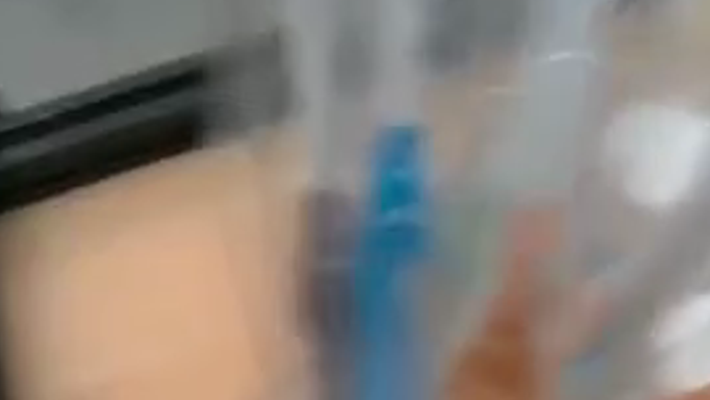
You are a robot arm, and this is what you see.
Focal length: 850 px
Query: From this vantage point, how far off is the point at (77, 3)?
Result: Around 152.9 cm
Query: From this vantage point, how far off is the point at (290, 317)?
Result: Around 24.1 cm
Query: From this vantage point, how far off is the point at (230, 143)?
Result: Around 27.6 cm
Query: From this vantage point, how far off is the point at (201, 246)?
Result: Around 25.7 cm
